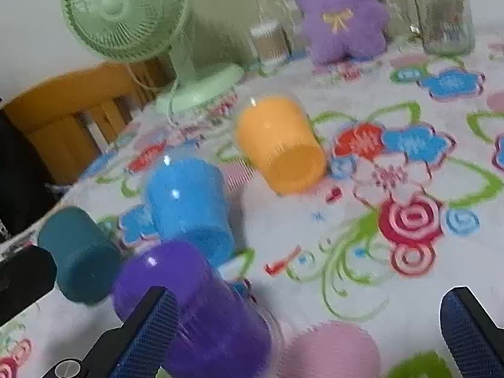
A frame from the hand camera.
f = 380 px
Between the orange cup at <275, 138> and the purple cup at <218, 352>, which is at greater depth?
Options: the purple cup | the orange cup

the orange cup

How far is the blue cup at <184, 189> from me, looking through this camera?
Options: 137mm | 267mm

267mm

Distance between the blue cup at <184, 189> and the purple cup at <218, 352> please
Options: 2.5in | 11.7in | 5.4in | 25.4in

5.4in

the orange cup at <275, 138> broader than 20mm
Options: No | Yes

Yes

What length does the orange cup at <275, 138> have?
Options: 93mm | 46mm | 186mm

93mm

